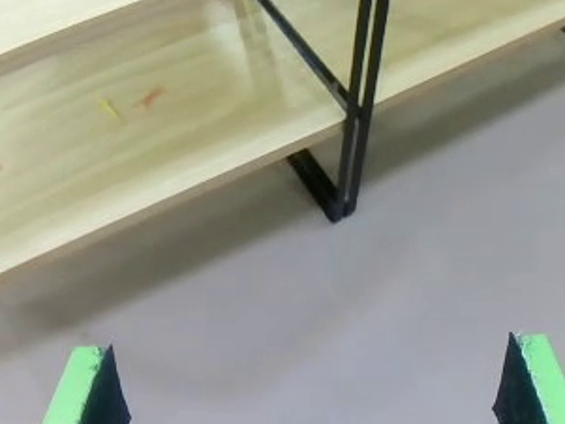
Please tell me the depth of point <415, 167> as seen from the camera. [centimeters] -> about 69.4 centimeters
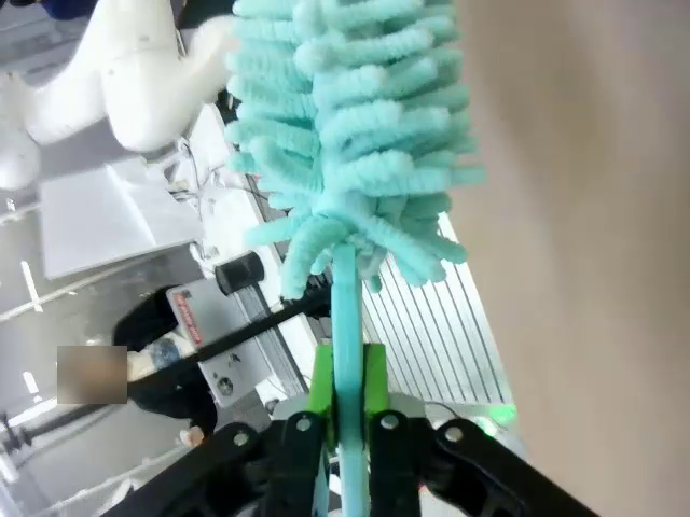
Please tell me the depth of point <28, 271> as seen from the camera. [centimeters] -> about 200.8 centimeters
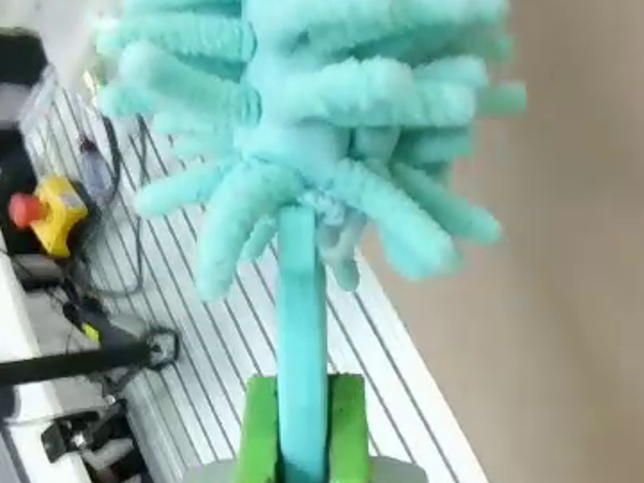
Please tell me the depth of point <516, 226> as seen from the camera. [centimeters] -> about 35.6 centimeters
